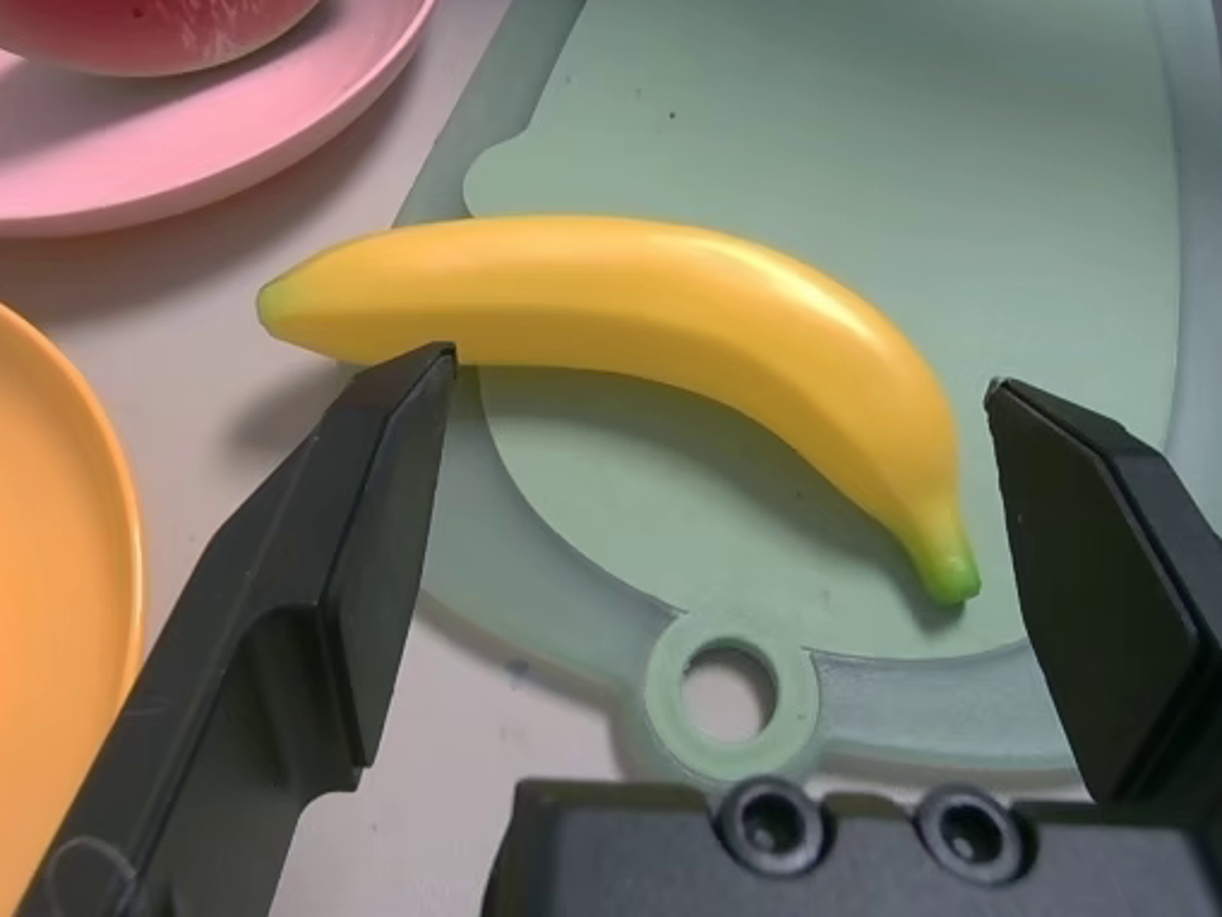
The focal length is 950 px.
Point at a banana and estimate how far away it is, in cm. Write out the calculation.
Pixel: (699, 310)
Edges: (378, 235), (956, 466)
Span in pixels = √((956 - 378)² + (466 - 235)²) = 622 px
Actual span ≈ 13.0 cm
Depth = focal length × actual span / span in pixels = 950 × 13.0 / 622 = 19.9 cm
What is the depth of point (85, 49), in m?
0.242
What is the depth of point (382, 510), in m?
0.095
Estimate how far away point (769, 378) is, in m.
0.196
